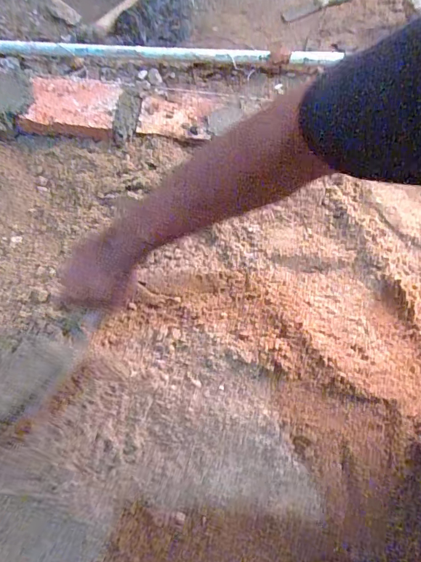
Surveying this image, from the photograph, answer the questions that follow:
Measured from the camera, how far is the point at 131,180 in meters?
0.707

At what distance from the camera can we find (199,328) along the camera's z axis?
612 millimetres

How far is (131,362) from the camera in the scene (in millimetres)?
589

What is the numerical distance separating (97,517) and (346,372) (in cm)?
37.4

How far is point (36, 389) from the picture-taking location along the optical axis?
1.857 feet

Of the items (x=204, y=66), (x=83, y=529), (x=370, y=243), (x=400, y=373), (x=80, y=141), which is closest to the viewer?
(x=83, y=529)

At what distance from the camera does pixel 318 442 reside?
559mm

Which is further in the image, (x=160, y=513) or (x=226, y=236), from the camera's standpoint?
(x=226, y=236)

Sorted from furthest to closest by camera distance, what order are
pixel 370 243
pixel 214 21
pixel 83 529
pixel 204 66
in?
1. pixel 214 21
2. pixel 204 66
3. pixel 370 243
4. pixel 83 529

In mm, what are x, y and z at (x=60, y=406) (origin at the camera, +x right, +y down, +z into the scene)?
(-202, 168, 560)

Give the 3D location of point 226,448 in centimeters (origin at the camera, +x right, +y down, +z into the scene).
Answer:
(2.2, 22.1, 55.2)

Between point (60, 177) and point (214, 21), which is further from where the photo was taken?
point (214, 21)

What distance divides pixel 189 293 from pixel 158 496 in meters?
0.276

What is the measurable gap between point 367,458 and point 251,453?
0.154m

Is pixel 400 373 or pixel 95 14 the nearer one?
pixel 400 373

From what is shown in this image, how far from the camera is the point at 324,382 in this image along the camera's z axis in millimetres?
579

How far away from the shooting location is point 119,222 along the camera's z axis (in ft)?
2.274

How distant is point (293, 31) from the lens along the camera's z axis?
98.9 centimetres

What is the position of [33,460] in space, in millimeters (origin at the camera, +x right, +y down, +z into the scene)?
(-226, 229, 533)

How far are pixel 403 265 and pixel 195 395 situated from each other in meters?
0.383

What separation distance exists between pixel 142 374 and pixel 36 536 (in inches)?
9.09

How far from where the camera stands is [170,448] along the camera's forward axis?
1.807 feet

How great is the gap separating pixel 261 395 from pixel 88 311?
277 mm
